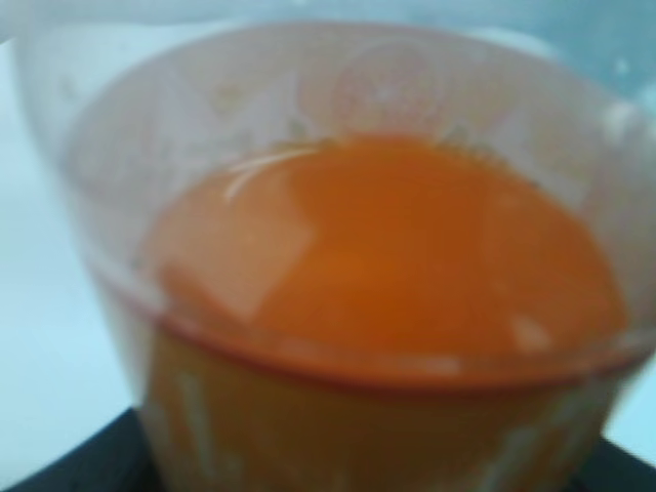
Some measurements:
How much distance separates the camera from the spot at pixel [159, 452], in cm? Answer in JSON. -> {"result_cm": 7.9}
Could you work out the distance between the spot at pixel [36, 394] and the spot at pixel [641, 435], in cm? Answer in JSON. -> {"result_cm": 22.7}
I need to know: is the spot at pixel [62, 362] nearer the camera than the spot at pixel [154, 444] is? Answer in JSON. -> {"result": false}
i need the depth for the spot at pixel [641, 435]
(in cm) Answer in JSON. -> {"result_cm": 18.3}
How far away does the spot at pixel [18, 354] sit from the point where this was shot, in cm? Answer in JSON. -> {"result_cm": 21.2}
Camera-to-spot at pixel [36, 394] range, in cm? Answer in JSON. -> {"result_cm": 19.8}
